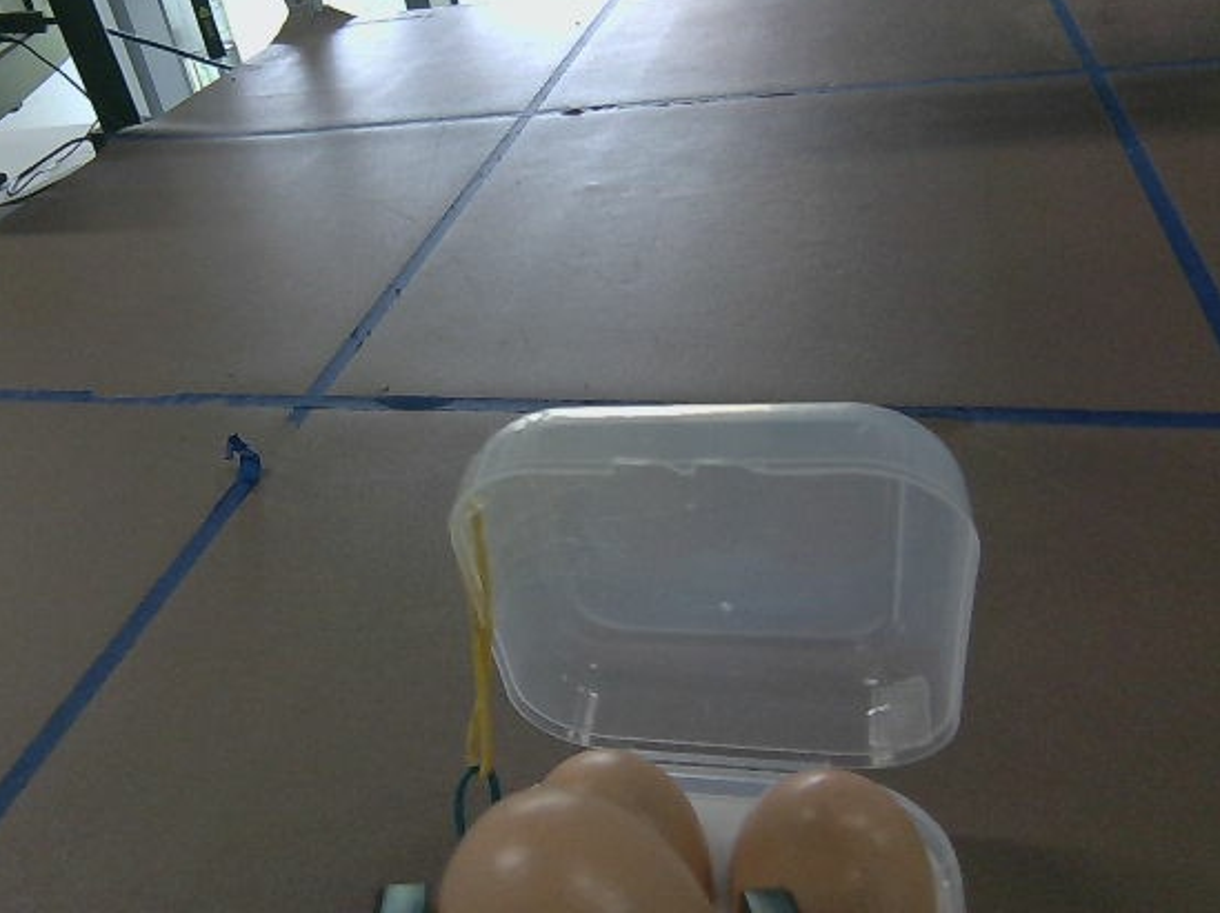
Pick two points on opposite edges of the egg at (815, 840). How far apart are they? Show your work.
Actual size ≈ 3.7 cm
Edge pixels: (736, 840), (921, 840)
Size in pixels = 921 - 736 = 185 px
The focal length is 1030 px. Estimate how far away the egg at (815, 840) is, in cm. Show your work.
Distance from the camera = focal length * actual size / size in pixels = 1030 * 3.7 / 185 = 20.6 cm
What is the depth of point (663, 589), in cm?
24.5
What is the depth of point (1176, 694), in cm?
28.8
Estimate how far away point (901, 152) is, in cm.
63.2
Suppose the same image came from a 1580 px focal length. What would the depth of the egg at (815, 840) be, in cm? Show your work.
Distance from the camera = focal length * actual size / size in pixels = 1580 * 3.7 / 185 = 31.6 cm
